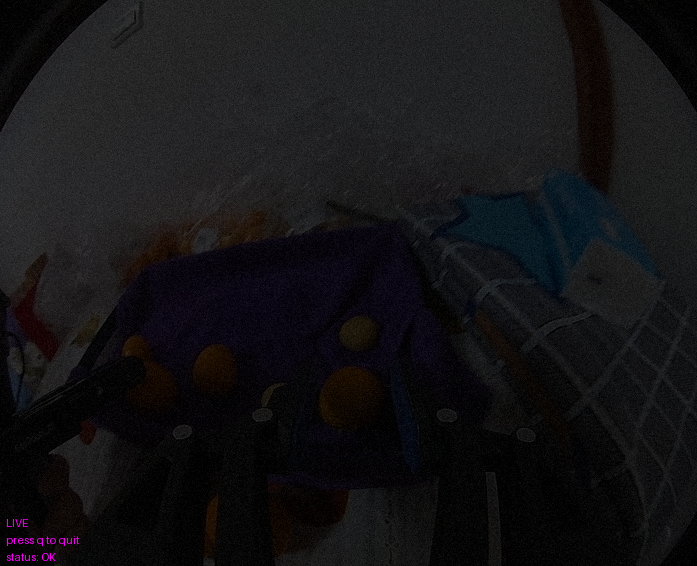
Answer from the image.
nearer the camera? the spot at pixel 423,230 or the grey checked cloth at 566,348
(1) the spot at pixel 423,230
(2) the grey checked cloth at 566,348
2
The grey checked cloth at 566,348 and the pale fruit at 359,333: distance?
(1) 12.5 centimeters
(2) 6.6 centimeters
1
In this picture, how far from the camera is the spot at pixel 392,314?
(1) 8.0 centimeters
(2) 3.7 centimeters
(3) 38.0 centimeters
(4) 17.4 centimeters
4
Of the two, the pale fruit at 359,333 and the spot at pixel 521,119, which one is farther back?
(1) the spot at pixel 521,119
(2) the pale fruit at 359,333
1
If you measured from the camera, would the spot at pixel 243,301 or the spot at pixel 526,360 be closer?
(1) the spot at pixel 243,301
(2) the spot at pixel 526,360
2
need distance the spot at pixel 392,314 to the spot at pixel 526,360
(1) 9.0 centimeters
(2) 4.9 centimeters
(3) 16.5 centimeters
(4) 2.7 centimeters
1
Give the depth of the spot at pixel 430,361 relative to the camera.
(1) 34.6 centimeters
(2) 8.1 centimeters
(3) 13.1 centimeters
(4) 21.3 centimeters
3
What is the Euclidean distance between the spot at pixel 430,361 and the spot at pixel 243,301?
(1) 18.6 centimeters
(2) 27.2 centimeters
1
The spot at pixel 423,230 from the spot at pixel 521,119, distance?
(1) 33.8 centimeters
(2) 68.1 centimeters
1
